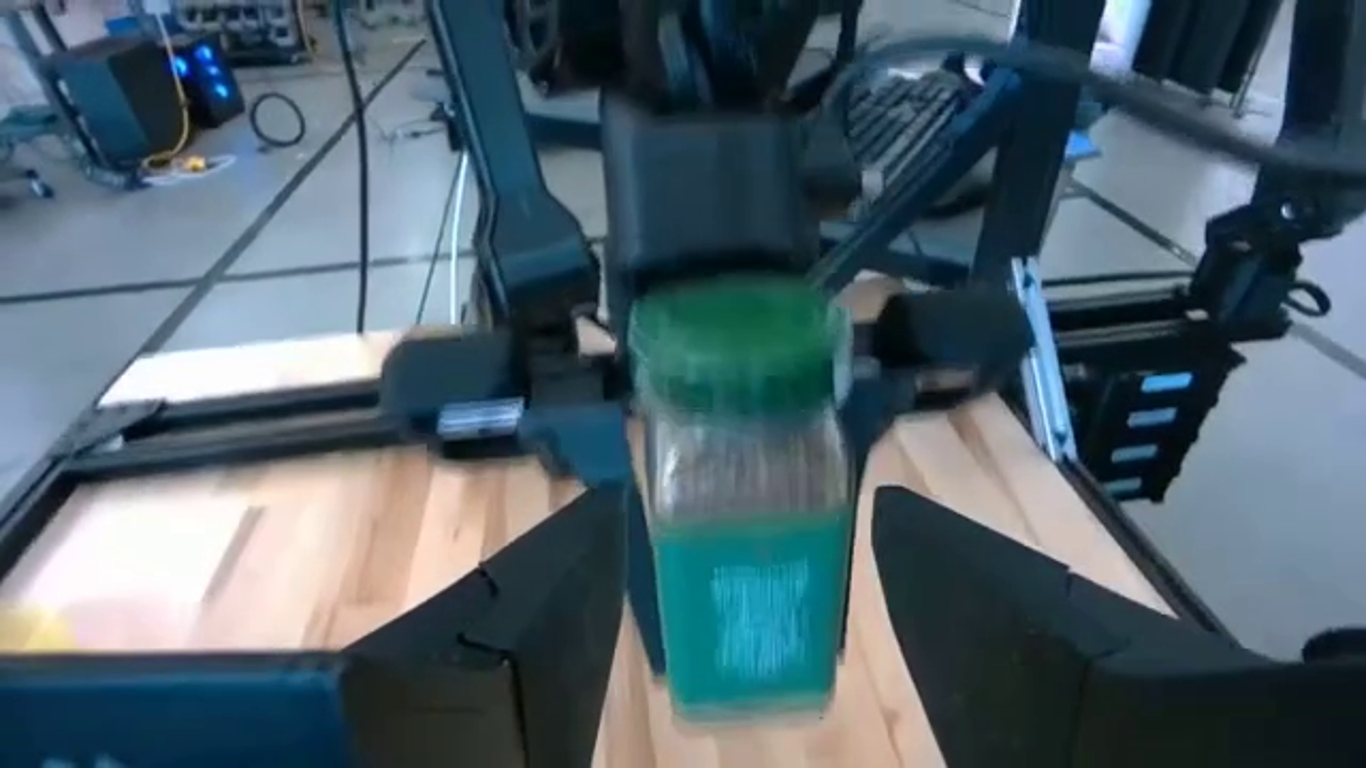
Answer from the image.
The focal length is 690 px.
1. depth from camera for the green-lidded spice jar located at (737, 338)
About 13 cm.
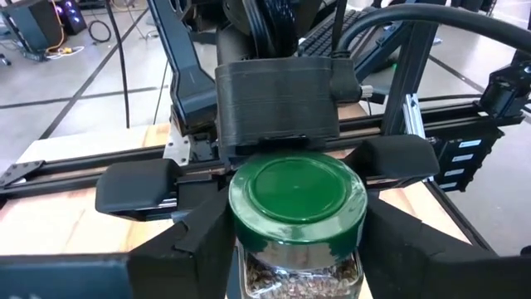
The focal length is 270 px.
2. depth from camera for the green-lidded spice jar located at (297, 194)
About 9 cm.
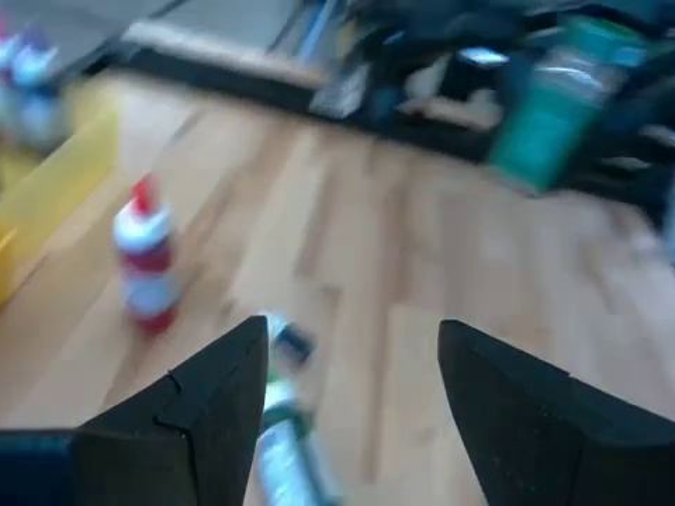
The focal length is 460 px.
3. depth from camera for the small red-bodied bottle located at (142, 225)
About 26 cm.
